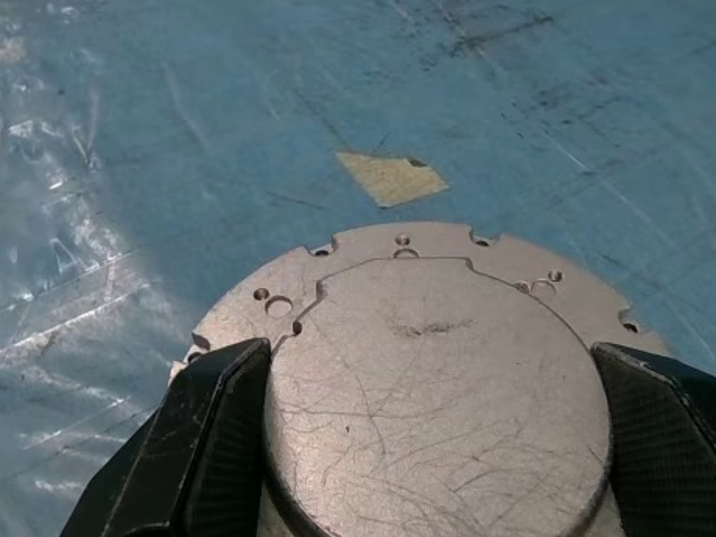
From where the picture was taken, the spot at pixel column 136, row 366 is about 14.5 cm away.
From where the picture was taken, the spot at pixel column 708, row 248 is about 18.0 cm away.
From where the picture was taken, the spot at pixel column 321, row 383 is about 9.6 cm away.
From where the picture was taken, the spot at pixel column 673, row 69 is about 23.8 cm away.
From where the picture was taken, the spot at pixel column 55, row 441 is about 13.2 cm away.
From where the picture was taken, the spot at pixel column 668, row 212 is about 18.8 cm away.
